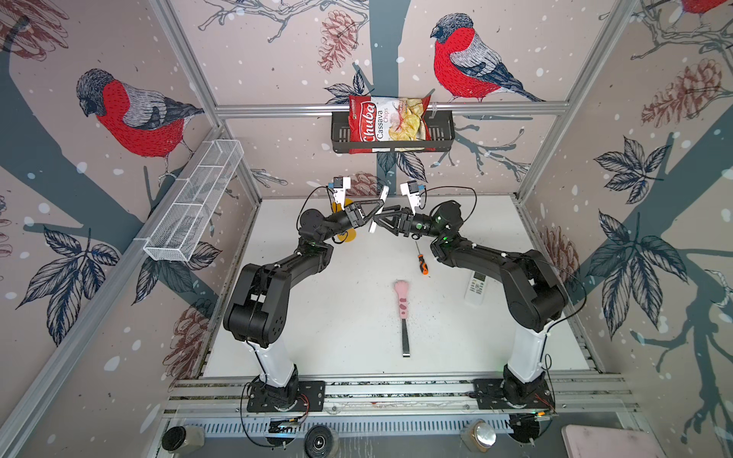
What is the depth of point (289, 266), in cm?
57.1
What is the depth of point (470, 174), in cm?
120.8
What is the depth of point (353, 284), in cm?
97.0
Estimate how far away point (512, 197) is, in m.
1.25
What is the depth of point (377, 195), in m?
1.27
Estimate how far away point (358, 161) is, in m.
1.15
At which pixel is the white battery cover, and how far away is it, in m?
(393, 277), 0.983 m
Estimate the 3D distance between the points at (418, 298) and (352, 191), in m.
0.58
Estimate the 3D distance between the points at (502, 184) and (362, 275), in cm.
74.2
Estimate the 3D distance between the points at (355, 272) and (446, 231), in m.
0.42
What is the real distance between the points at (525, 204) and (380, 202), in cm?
86.2
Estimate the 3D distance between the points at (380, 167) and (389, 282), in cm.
48.6
